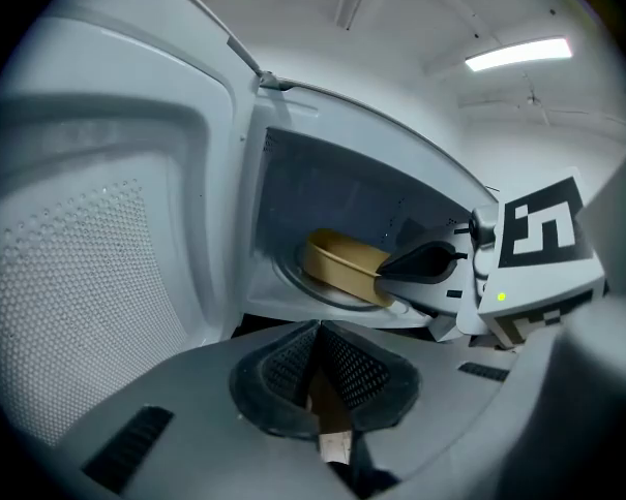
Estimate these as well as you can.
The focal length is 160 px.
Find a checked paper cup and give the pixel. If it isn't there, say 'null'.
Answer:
null
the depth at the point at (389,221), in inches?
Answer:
About 14.7 inches
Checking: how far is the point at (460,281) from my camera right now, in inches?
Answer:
About 3.7 inches
